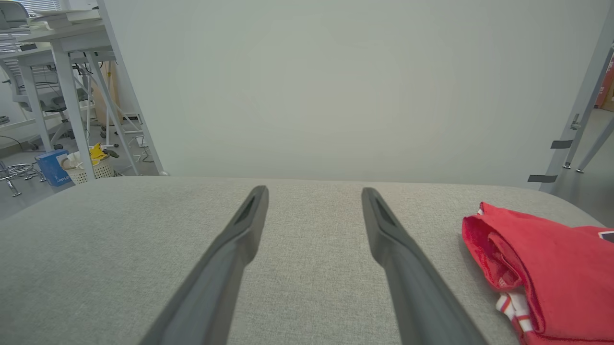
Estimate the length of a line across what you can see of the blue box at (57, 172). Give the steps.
Real span ≈ 21.0 cm
Edges: (50, 152), (62, 184)
Span in pixels = sqrt((62 - 50)^2 + (184 - 152)^2) = 34 px
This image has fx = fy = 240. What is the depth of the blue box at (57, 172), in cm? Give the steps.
Depth = focal length * real span / span in pixels = 240 * 21.0 / 34 = 148.2 cm
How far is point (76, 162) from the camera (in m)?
1.497
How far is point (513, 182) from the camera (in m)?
0.599
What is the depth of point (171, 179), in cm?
52.8
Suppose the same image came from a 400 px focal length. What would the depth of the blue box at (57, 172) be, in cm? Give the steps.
Depth = focal length * real span / span in pixels = 400 * 21.0 / 34 = 247.1 cm
